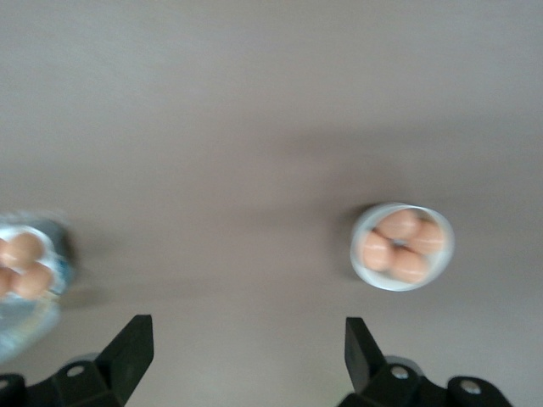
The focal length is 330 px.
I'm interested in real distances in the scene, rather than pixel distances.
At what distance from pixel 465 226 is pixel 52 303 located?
587 millimetres

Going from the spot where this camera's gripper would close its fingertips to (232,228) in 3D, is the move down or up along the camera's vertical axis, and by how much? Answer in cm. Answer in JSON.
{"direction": "up", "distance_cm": 2.8}

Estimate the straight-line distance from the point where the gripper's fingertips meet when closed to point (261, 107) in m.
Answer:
0.285

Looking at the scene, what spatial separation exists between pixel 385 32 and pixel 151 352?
0.386 metres

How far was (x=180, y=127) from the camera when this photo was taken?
0.393 meters

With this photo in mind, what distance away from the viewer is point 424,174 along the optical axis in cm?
42.5

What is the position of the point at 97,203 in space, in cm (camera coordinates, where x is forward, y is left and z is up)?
(42.1, 22.8, 0.1)

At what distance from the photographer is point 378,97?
391 millimetres

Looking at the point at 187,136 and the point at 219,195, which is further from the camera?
the point at 219,195

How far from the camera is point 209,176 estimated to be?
16.34 inches

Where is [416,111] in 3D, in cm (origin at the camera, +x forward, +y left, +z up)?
(39.8, -17.4, 11.4)

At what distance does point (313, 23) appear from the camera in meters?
0.361

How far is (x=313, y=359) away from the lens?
0.523 meters

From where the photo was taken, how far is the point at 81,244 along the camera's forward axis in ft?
1.439

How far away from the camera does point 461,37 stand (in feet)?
1.221

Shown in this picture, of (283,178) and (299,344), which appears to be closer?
(283,178)

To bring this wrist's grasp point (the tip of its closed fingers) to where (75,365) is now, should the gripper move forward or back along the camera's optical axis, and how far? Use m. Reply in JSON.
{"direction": "back", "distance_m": 0.055}

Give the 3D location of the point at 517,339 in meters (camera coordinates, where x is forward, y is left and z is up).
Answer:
(0.526, -0.395, -0.218)

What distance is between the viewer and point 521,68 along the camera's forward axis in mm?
386

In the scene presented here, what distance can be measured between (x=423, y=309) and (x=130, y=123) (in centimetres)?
48.8

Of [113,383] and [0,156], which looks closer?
[113,383]

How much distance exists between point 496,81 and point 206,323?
0.501 metres

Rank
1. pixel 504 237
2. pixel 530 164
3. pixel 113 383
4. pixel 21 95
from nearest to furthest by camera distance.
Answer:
pixel 113 383
pixel 21 95
pixel 530 164
pixel 504 237

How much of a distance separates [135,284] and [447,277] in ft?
1.485

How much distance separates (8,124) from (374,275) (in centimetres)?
48.7

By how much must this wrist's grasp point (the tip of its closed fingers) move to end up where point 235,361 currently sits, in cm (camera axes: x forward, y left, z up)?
(35.3, 5.0, -18.8)

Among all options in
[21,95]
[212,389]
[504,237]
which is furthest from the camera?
[212,389]
